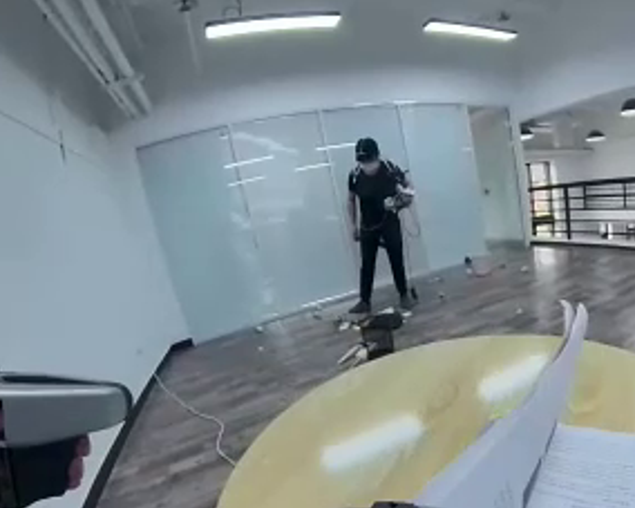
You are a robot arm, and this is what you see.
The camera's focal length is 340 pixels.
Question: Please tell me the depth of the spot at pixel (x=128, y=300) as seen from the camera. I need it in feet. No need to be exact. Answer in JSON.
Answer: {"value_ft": 10}

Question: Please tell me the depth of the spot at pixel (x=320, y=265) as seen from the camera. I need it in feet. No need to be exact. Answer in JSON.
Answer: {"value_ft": 14}

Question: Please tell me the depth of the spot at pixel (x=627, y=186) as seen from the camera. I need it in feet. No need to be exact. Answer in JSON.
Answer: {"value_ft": 12}

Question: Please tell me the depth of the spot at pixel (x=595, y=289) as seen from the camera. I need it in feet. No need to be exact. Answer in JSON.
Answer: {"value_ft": 8}

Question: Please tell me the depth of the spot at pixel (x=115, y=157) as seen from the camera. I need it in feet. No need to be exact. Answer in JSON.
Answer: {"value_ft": 12}

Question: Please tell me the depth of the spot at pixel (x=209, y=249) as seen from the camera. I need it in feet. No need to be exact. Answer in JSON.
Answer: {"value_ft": 13}

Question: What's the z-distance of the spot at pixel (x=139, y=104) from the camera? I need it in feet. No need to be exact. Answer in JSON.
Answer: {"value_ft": 12}

